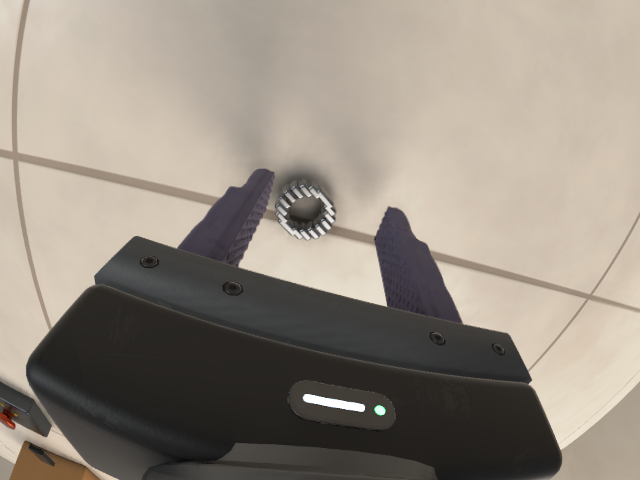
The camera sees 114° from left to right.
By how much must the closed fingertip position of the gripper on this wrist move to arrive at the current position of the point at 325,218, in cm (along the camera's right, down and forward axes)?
(0.0, 0.6, 1.5)

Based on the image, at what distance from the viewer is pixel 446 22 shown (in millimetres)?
152

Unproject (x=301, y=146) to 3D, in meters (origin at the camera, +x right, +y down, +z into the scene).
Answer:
(-0.011, -0.057, 0.189)

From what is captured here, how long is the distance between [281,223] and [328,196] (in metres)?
0.034

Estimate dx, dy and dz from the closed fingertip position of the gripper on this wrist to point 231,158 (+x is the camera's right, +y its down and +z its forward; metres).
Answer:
(-0.059, -0.031, 0.005)

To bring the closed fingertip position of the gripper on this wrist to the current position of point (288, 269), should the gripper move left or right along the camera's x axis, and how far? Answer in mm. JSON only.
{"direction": "left", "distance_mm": 27}

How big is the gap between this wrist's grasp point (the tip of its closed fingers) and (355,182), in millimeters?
32

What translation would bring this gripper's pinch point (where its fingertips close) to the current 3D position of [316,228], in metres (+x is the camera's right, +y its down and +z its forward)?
(-0.006, 0.012, 0.017)

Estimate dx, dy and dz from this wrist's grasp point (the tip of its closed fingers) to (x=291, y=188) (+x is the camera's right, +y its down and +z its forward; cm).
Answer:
(-2.1, -1.1, 0.3)

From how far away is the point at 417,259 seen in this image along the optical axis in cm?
13.1

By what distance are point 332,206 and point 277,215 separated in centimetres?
3.4

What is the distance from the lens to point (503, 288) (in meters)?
0.264

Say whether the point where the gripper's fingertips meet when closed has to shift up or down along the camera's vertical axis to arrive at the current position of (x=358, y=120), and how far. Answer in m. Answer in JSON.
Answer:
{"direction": "up", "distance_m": 0.053}

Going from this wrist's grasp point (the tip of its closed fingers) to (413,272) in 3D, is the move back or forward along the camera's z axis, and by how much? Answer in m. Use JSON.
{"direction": "back", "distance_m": 0.062}

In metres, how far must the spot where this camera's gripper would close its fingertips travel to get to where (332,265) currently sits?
0.064

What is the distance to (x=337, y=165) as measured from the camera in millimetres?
197

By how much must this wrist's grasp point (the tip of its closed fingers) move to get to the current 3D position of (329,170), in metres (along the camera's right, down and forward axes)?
(0.002, -0.025, 0.014)

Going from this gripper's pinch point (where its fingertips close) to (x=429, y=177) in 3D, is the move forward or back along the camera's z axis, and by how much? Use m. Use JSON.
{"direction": "forward", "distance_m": 0.020}

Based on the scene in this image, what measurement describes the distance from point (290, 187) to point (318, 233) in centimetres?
3.6

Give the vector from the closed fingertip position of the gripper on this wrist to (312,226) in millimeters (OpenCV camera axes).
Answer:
(-9, 11, 19)
